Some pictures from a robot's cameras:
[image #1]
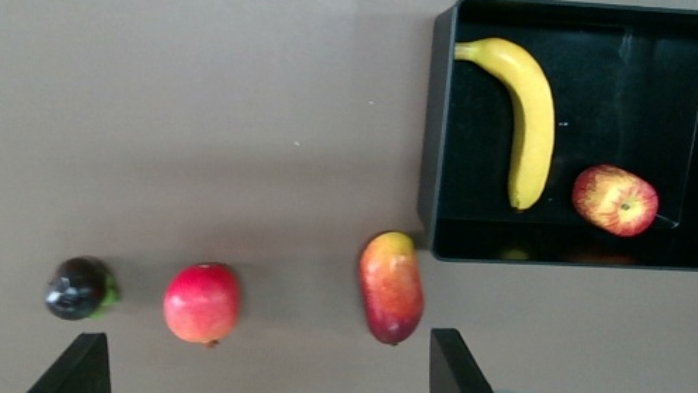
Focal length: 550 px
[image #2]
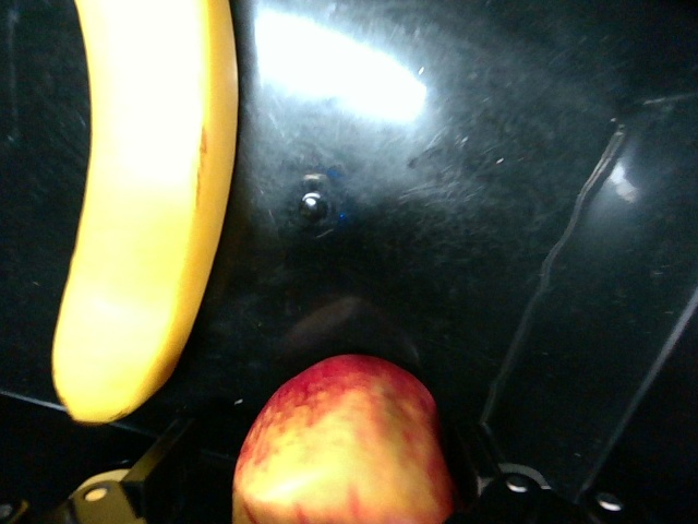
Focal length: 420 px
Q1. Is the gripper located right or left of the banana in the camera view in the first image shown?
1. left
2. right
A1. 1.

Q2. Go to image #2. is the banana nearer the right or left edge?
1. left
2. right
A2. 1.

